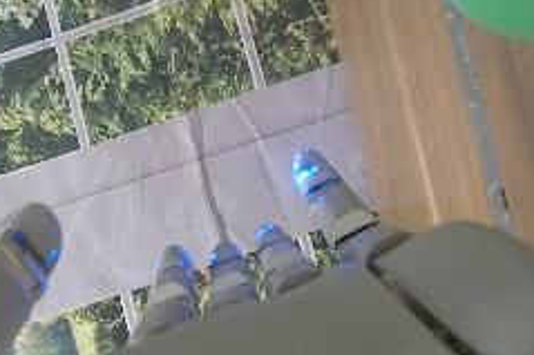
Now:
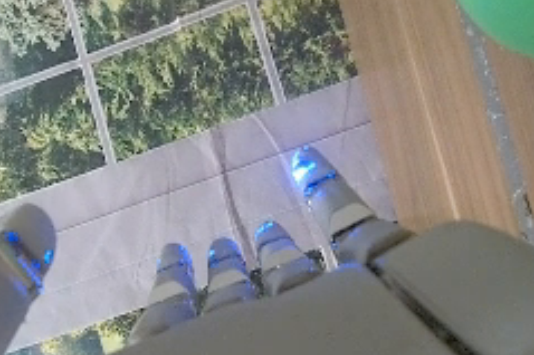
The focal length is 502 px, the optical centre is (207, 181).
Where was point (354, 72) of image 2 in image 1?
[335, 59]
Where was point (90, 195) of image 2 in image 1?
[62, 179]
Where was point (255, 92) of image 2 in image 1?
[235, 77]
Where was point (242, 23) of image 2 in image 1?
[223, 5]
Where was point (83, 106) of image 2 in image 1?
[57, 86]
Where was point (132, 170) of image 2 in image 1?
[107, 154]
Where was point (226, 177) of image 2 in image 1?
[203, 164]
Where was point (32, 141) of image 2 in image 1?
[3, 123]
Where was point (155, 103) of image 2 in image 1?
[131, 86]
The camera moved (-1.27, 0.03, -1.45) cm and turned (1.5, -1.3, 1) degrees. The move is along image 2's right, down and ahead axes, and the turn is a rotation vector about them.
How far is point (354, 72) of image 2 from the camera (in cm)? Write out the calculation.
Same point in image 1: (335, 59)
Lens distortion: small, but non-square pixels can throw off triangulation
Depth by eye ≈ 53.5 cm
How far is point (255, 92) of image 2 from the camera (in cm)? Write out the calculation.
Same point in image 1: (235, 77)
Lens distortion: small, but non-square pixels can throw off triangulation
Depth by eye ≈ 54.2 cm
